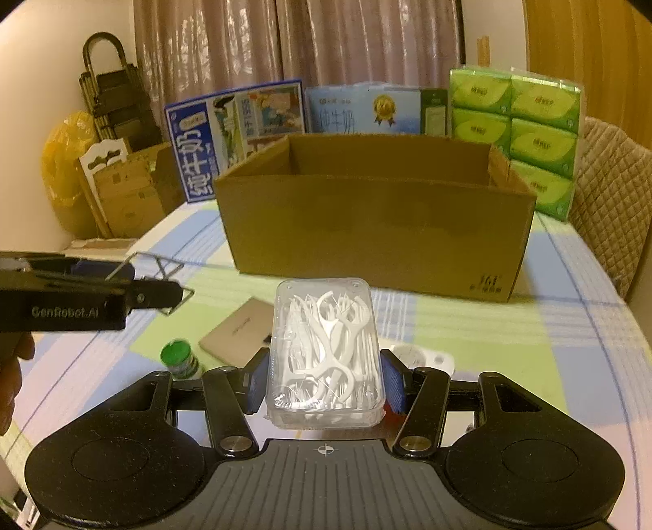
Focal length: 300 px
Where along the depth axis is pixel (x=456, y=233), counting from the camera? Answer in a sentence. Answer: That's 266 mm.
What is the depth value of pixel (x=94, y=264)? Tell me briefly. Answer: Roughly 183 mm from the viewpoint.
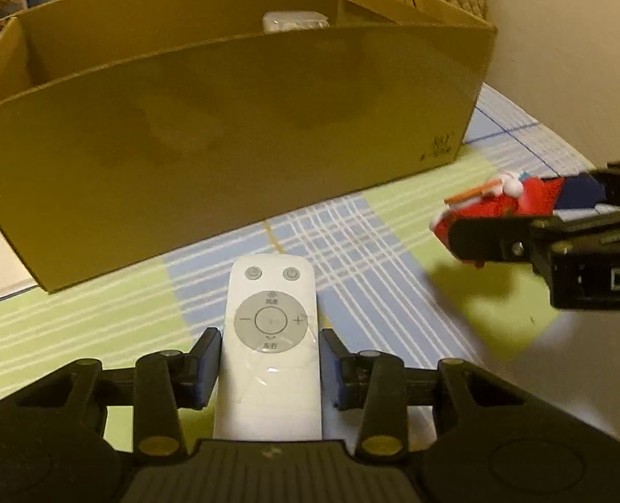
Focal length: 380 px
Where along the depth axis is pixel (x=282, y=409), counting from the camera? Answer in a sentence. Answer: That's 133 mm.
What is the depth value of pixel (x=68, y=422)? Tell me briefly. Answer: Roughly 57 mm from the viewpoint.
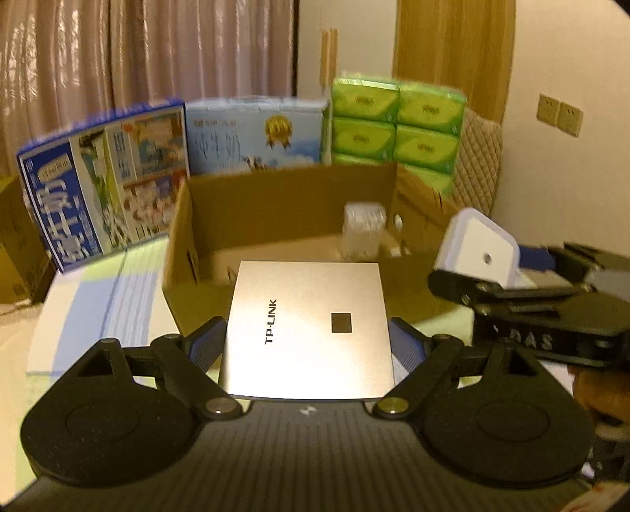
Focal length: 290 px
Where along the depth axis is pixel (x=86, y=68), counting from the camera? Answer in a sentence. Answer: That's 861 mm.
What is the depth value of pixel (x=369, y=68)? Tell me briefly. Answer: Roughly 690 mm from the viewpoint.
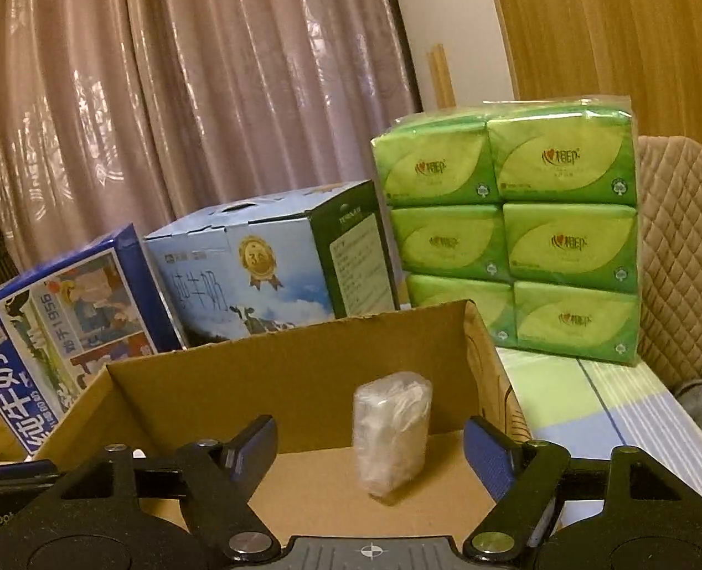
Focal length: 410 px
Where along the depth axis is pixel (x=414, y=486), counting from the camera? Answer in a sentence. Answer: That's 292 mm.
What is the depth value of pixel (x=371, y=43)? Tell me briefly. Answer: Roughly 1162 mm from the viewpoint.
